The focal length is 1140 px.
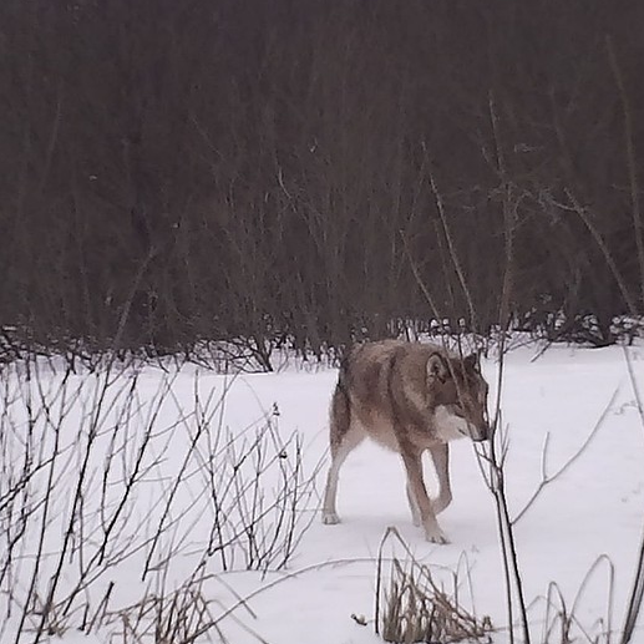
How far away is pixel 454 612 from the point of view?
4.59 m

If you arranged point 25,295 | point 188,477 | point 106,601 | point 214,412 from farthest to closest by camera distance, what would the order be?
point 25,295, point 214,412, point 188,477, point 106,601

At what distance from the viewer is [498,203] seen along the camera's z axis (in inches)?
692

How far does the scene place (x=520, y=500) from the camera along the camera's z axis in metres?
8.15

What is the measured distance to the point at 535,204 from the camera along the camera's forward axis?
58.8 ft

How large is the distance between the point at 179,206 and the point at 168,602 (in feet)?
45.7

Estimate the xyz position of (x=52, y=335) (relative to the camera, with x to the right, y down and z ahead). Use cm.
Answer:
(-397, 21, 1662)

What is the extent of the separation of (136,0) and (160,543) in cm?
1441

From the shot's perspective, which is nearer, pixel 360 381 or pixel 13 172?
pixel 360 381

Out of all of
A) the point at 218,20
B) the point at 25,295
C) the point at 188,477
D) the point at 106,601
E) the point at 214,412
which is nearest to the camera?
the point at 106,601

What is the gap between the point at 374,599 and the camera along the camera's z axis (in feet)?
17.4

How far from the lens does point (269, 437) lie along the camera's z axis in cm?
1104

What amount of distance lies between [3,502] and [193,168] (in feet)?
46.6

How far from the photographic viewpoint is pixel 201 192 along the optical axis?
18.5 m

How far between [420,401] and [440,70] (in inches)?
478

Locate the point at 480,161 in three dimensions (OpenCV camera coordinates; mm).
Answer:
(2482, -2515, 18270)

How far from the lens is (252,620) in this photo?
5.06 meters

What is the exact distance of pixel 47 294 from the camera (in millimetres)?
16482

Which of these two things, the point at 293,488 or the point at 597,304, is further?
the point at 597,304

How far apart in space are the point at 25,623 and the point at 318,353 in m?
12.1

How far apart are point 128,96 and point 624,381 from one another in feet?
31.9

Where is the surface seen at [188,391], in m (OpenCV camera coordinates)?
(-1.58, 0.83, 13.38)
